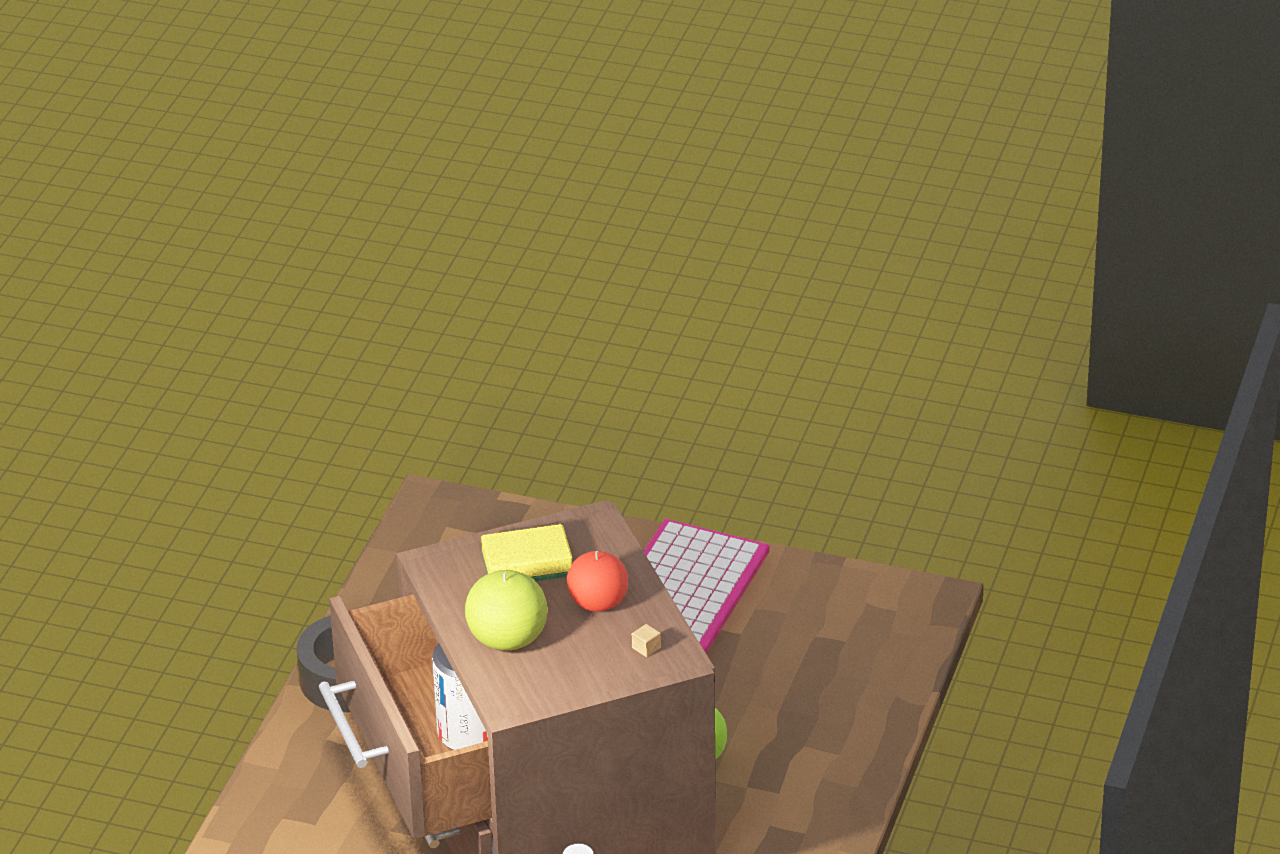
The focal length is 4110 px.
The picture puts the cube at x=646, y=640 at a depth of 13.6 feet.
The picture puts the sponge at x=529, y=552 at a depth of 13.9 feet.
The picture puts the spot at x=1201, y=2 at a depth of 18.0 feet.
The picture puts the spot at x=646, y=815 at a depth of 13.8 feet.
The picture puts the spot at x=543, y=848 at a depth of 13.7 feet.
The picture puts the spot at x=17, y=789 at a depth of 17.6 feet.
